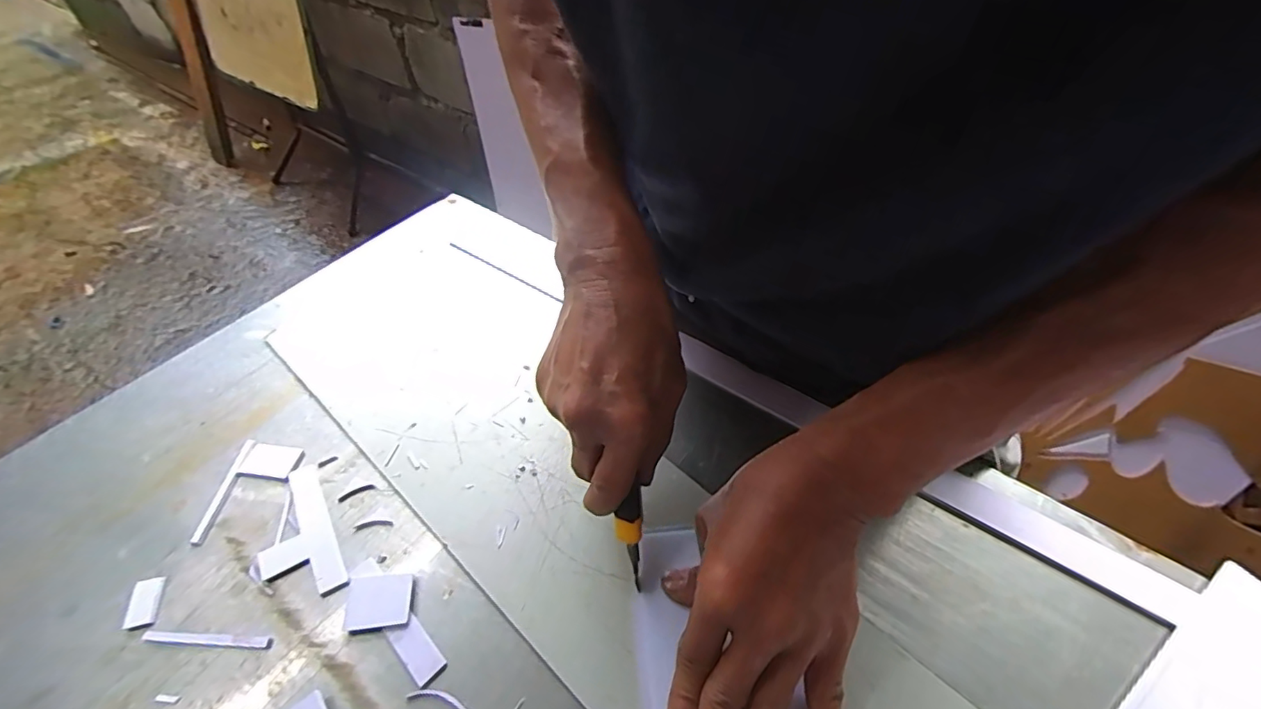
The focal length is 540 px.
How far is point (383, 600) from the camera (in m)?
0.316
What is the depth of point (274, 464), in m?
0.379
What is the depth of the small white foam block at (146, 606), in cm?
32.2
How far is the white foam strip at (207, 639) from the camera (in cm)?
30.6
